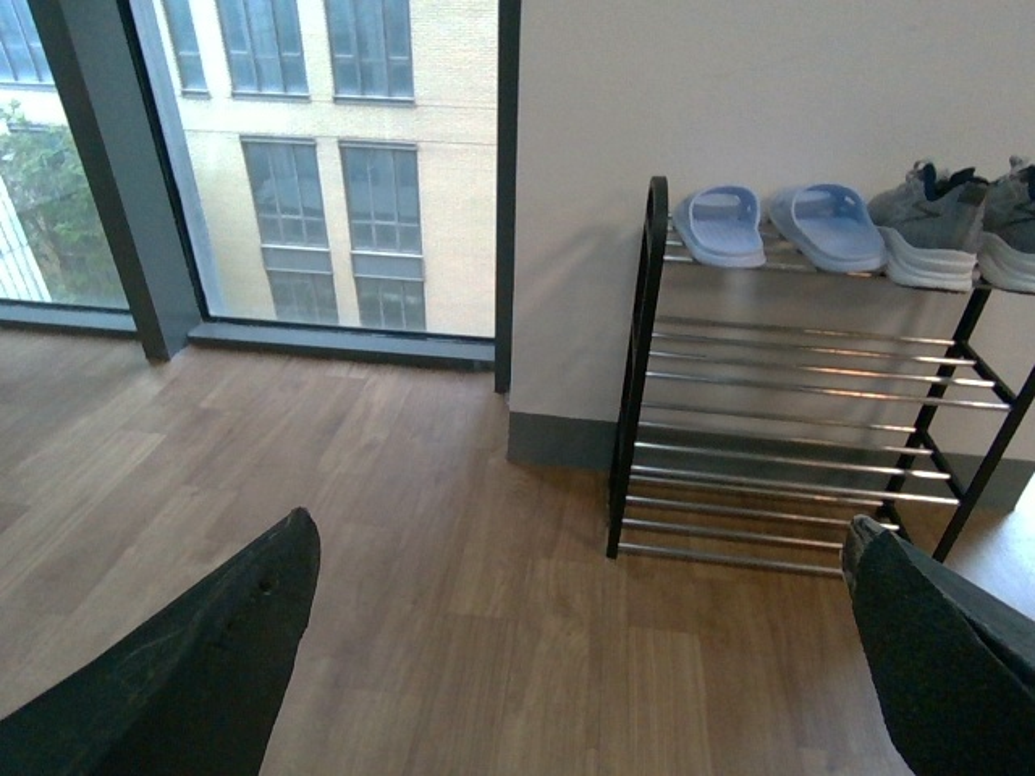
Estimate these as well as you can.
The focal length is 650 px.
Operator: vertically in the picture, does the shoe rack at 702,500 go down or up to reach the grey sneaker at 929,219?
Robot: Up.
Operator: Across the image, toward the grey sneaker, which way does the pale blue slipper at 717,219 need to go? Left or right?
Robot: Right.
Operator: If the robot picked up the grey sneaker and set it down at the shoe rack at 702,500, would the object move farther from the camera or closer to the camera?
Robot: Farther.
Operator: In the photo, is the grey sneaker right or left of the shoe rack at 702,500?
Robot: Right.
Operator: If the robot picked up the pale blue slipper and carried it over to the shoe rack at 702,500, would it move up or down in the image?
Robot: Down.
